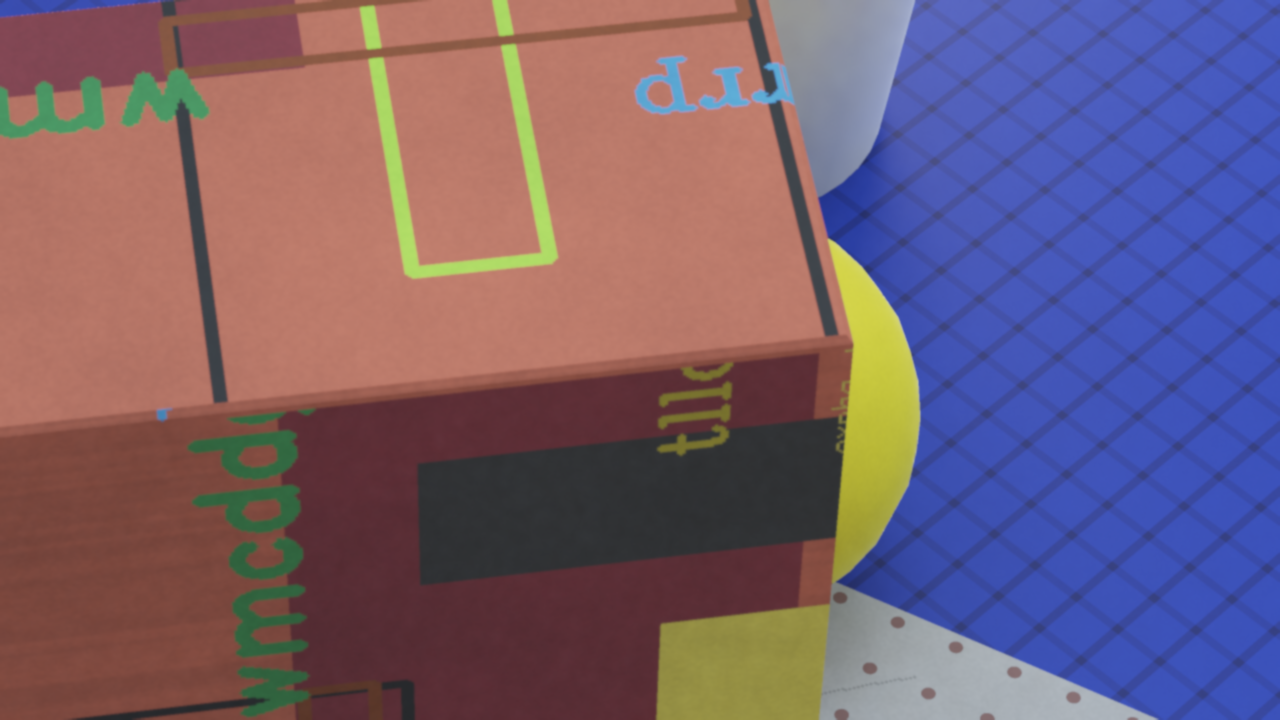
<question>Guess how far the surface at (x=475, y=228) is from the lens. Answer in cm. Tell me briefly.</question>
<answer>Roughly 50.7cm from the viewpoint.</answer>
<question>How big is the depth gap between the surface at (x=129, y=0) and the surface at (x=58, y=358)? Answer in cm. Tell me briefly.</question>
<answer>Roughly 32.4cm farther from the camera.</answer>
<question>Looking at this photo, would you say the surface at (x=269, y=26) is nearer to the camera than the surface at (x=832, y=70)? True or false?</question>
<answer>True.</answer>
<question>Say the depth of the surface at (x=97, y=110). Answer in cm. Tell me briefly.</question>
<answer>Depth: 51.7cm.</answer>
<question>What is the direct line distance between the surface at (x=832, y=70) and the surface at (x=475, y=228)? Answer in cm. Tell me briefly.</question>
<answer>That's roughly 25.9cm.</answer>
<question>Estimate the distance between the camera and the surface at (x=1027, y=717). Answer in cm. Tell me briefly.</question>
<answer>72.0cm, roughly.</answer>
